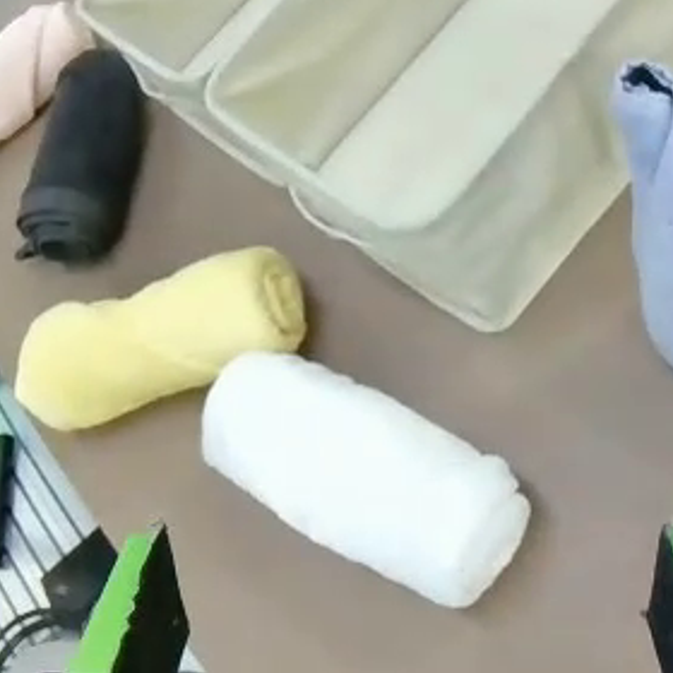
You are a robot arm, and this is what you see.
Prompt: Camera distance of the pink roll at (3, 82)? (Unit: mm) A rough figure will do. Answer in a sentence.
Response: The camera sees the pink roll at (3, 82) at a depth of 818 mm.

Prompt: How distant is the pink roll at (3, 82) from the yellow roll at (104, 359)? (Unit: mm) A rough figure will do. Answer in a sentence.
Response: The straight-line distance between the yellow roll at (104, 359) and the pink roll at (3, 82) is 399 mm.

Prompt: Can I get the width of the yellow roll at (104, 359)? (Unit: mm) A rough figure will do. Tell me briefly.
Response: The yellow roll at (104, 359) is roughly 77 mm across.

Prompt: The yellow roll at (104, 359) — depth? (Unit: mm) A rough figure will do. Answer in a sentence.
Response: The camera's distance to the yellow roll at (104, 359) comes out to 602 mm.

